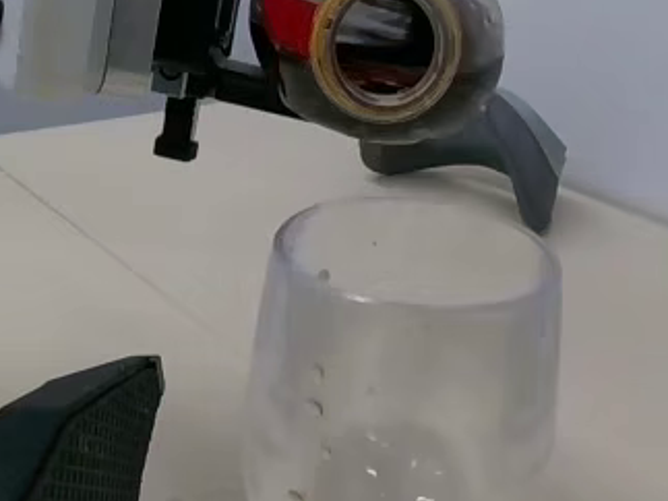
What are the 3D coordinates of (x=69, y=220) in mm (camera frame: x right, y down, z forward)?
(-182, -20, 562)

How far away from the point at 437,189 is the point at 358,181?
0.066 m

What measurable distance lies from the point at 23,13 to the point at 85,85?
0.80 inches

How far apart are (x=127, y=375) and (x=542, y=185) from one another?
0.493m

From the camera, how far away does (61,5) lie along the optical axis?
181 millimetres

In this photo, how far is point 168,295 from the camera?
1.584 ft

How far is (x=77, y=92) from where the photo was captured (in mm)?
192

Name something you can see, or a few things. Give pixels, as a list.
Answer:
- wine glass (398,410)

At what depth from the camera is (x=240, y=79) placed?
21.3 centimetres

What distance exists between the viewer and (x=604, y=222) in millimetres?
643

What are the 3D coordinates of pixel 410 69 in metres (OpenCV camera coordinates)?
(0.016, -0.038, 0.175)

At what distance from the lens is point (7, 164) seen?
0.639 m

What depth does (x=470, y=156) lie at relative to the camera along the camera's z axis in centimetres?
62.5

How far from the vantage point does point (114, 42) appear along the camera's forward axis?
0.191 m

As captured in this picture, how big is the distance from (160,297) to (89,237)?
0.091 meters
